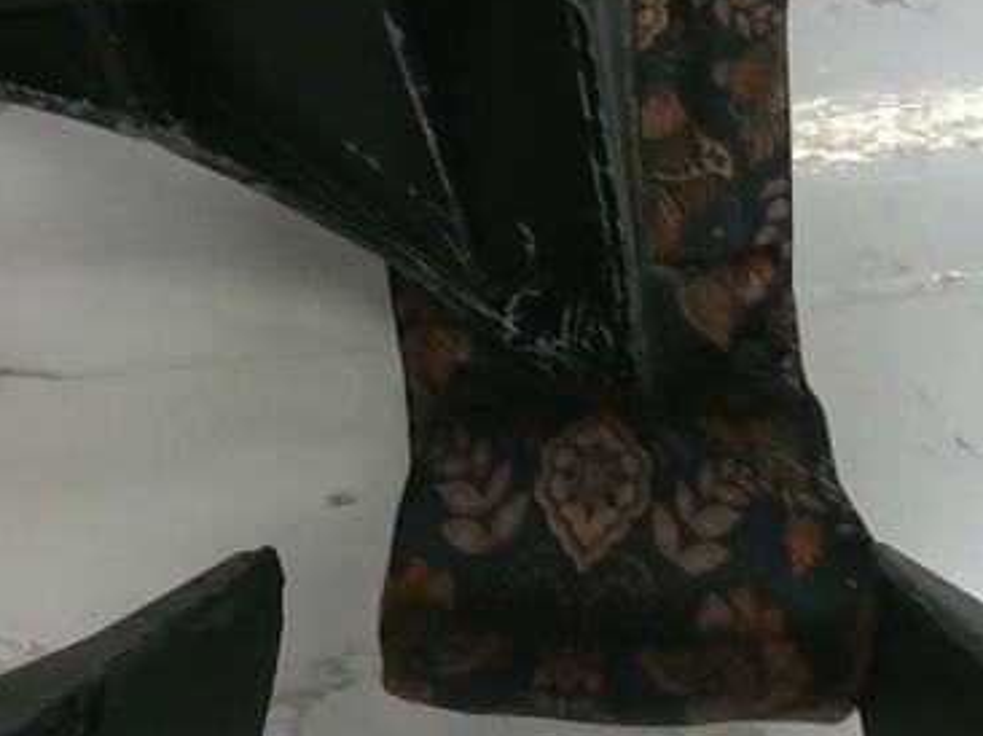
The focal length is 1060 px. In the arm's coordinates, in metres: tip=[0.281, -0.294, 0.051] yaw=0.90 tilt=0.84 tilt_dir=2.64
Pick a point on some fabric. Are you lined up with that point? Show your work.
Fabric: at (619, 557)
Spot straight below the gripper: (560, 574)
Offset right in the image ≈ 0.010 m
Offset up in the image ≈ 0.004 m
Image right, in the arm's axes = (cos(yaw), sin(yaw)) = (cos(0.90), sin(0.90)) = (0.622, 0.783)
Image up, in the arm's axes = (-sin(yaw), cos(yaw)) = (-0.783, 0.622)
Move = offset right × image right + offset up × image up = 0.010 × (0.622, 0.783) + 0.004 × (-0.783, 0.622) = (0.003, 0.010) m
Target = tip + move = (0.281, -0.294) + (0.003, 0.010) = (0.284, -0.284) m
Length of the move = √(0.003² + 0.010²) = 0.010 m
Lined up (within 0.02 m)? 0.010 < 0.02, so yes
